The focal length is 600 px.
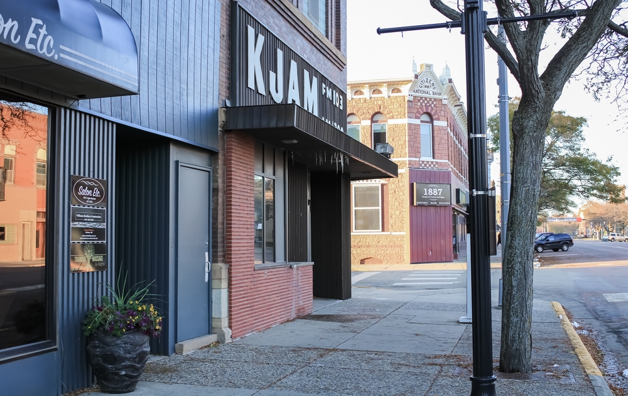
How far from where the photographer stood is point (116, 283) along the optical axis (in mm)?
7871

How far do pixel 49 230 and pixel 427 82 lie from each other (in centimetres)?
3038

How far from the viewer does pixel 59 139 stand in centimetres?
618

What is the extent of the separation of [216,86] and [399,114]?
82.6 ft

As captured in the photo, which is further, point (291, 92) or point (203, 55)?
point (291, 92)

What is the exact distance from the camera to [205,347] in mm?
8672

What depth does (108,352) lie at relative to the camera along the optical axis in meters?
6.18

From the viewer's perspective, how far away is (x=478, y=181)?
5.98 m

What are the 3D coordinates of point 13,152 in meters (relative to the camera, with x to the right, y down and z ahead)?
(-2.94, -0.45, 5.84)

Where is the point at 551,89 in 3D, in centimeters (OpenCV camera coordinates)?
(305, -139, 765)

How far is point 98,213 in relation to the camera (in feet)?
21.9

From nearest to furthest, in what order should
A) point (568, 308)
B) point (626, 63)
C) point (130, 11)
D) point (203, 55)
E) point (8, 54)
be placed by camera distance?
point (8, 54)
point (130, 11)
point (203, 55)
point (626, 63)
point (568, 308)

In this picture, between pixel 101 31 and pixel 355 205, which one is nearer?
pixel 101 31

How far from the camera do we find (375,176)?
15.4 meters

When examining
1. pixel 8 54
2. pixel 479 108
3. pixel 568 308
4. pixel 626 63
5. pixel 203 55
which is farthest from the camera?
pixel 568 308

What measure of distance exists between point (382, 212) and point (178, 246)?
1017 inches

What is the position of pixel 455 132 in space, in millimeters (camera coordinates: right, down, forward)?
(9726, -4507, 40969)

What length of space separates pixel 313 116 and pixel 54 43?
4.87 m

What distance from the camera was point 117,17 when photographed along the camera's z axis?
6.18 meters

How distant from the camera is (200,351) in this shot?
841cm

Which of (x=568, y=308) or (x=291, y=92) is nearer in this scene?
(x=291, y=92)

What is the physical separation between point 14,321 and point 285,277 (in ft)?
19.8

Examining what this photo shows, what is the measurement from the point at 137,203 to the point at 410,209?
2597 cm
